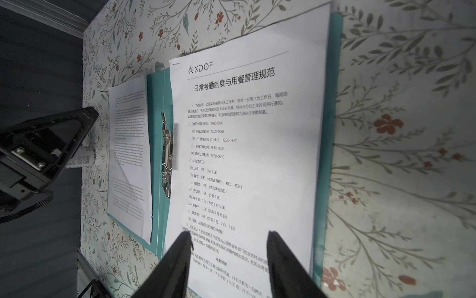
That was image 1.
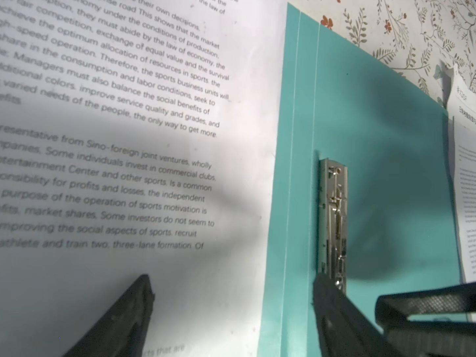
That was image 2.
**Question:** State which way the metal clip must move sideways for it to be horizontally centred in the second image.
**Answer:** Left

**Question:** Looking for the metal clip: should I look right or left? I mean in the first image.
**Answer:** Left

